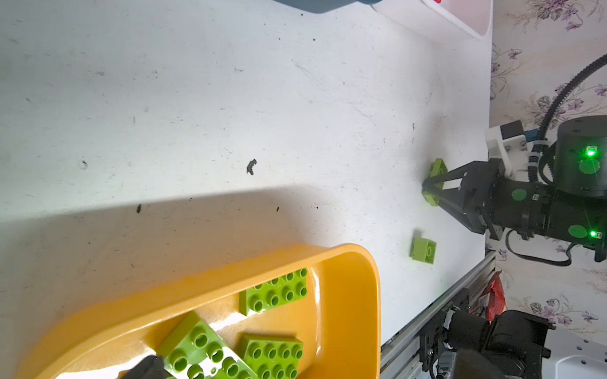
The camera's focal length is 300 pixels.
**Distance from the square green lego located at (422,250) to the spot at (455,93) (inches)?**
About 10.7 inches, straight-line.

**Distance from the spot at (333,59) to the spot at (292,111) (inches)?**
About 3.0 inches, straight-line.

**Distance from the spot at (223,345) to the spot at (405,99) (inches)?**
About 13.5 inches, straight-line.

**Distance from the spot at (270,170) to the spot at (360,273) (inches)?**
About 4.5 inches, straight-line.

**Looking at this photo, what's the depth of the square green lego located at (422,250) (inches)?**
That's 16.4 inches.

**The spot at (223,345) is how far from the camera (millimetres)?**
The spot at (223,345) sits about 196 millimetres away.

